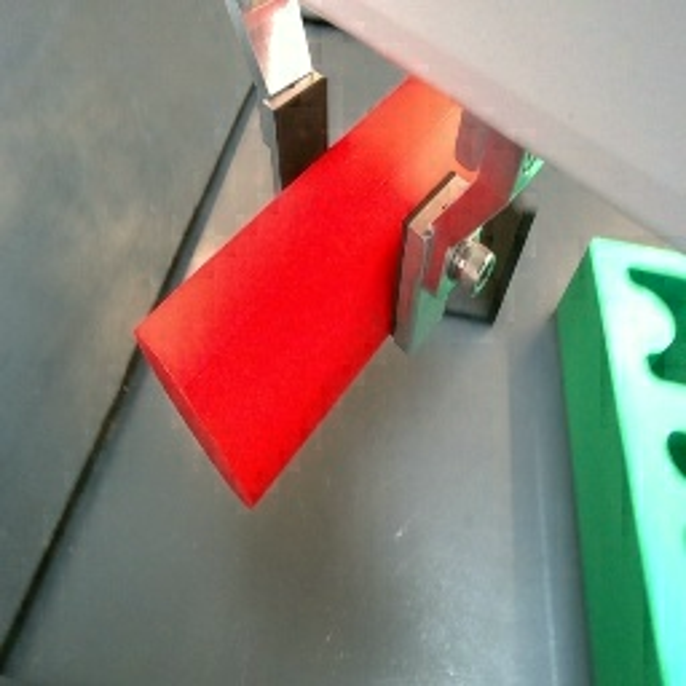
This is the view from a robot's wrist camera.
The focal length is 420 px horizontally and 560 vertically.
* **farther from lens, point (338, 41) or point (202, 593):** Point (338, 41).
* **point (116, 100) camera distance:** 0.290 m.
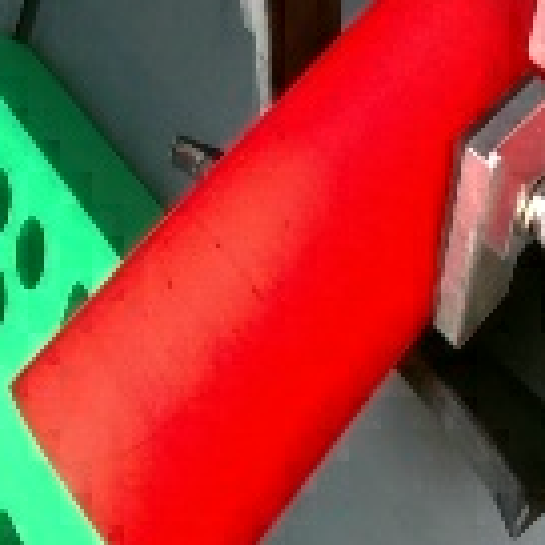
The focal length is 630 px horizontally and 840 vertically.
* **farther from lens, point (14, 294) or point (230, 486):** Point (14, 294).
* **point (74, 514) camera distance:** 0.245 m.
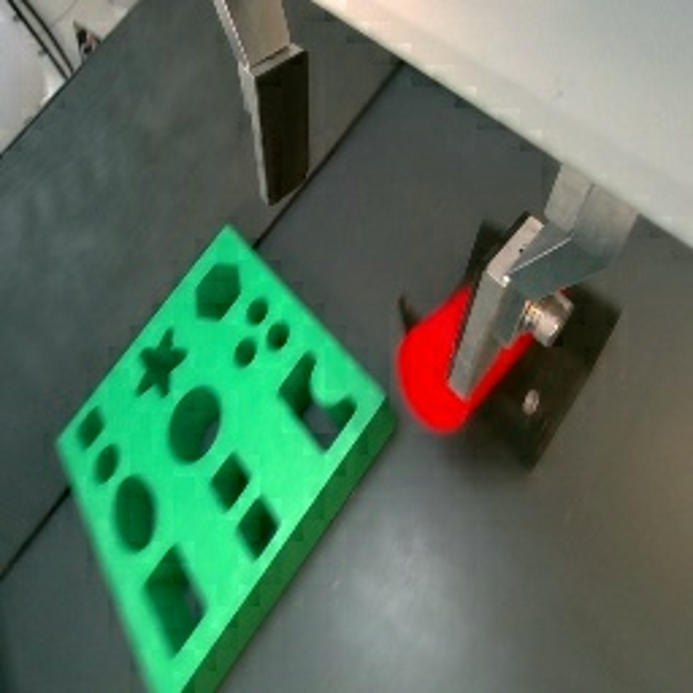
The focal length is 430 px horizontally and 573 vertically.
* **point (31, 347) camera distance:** 0.421 m.
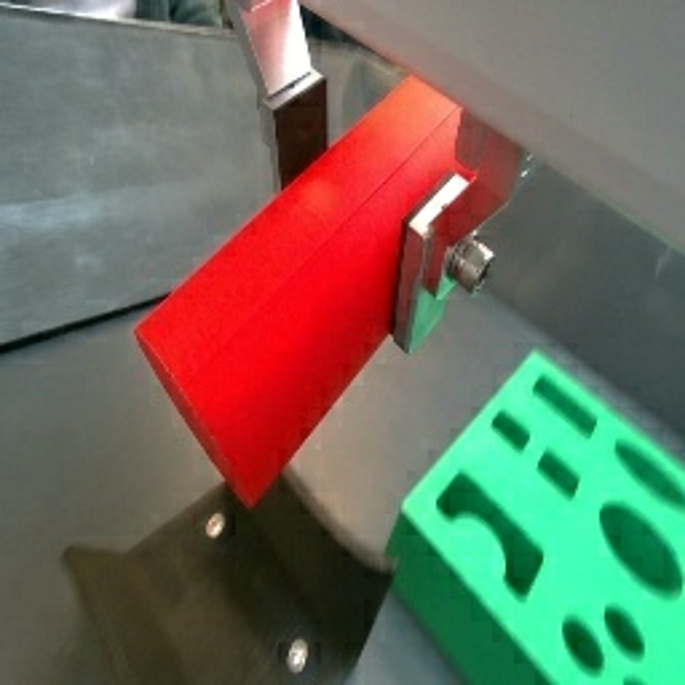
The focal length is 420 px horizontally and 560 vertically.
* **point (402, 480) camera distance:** 0.330 m.
